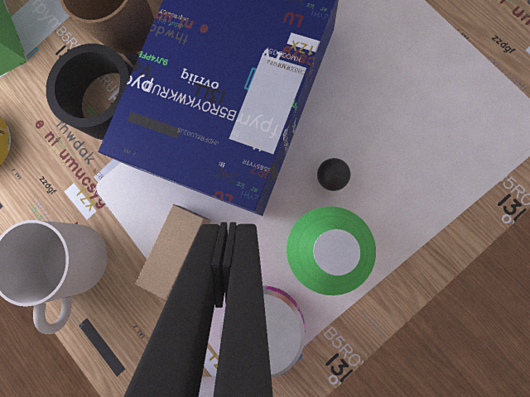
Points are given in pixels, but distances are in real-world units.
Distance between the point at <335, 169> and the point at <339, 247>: 14 centimetres
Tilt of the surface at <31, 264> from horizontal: 89°
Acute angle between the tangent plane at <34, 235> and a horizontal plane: 89°
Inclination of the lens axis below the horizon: 81°
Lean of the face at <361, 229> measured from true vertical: 36°
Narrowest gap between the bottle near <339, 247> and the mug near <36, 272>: 21 centimetres
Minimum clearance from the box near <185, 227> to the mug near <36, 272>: 5 centimetres
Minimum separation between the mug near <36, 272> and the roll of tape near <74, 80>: 10 centimetres
